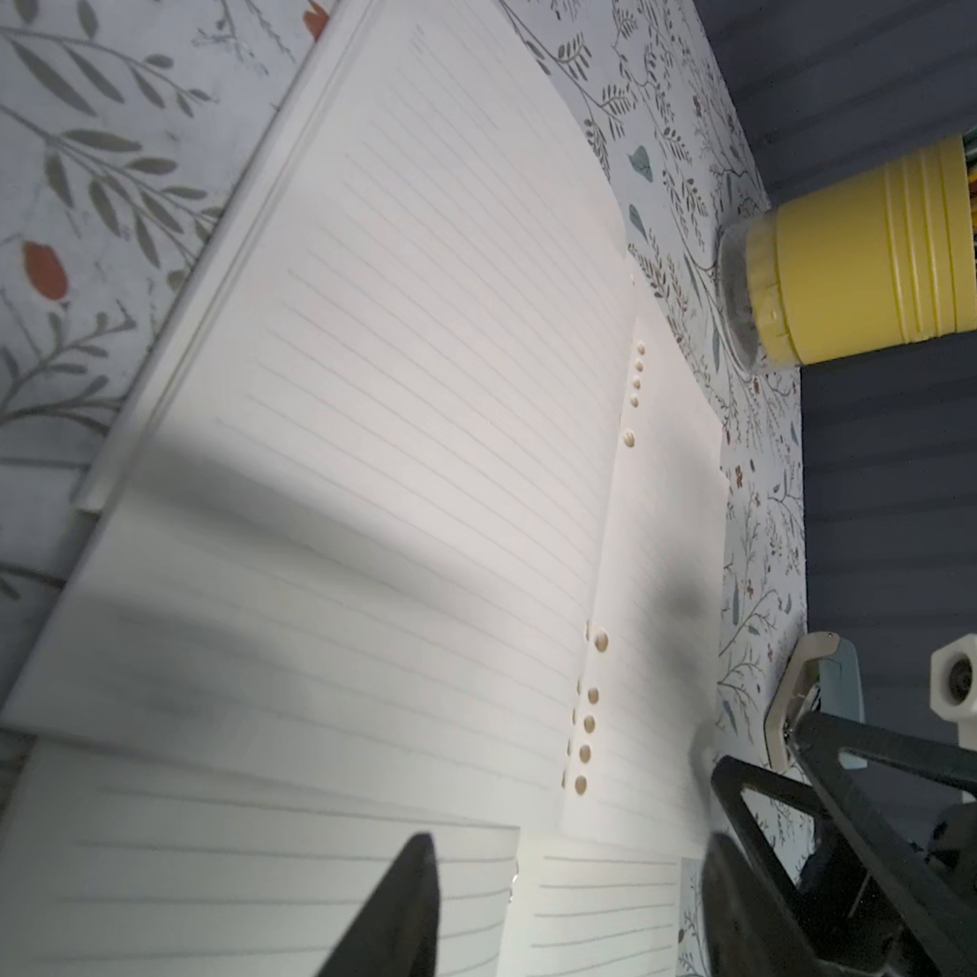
Could you tell me how far to the left or right the notebook near [166, 898] is from the fingers in cm?
=> 7.8 centimetres to the left
From the wrist camera, does the yellow pencil cup show up left or right of the gripper?
=> right
Say whether I should move up or down, in my camera's view, to point at the yellow pencil cup.
=> up
The notebook near [166, 898] — how far ahead of the fingertips along the approach axis in cm?
=> roughly 1.0 centimetres
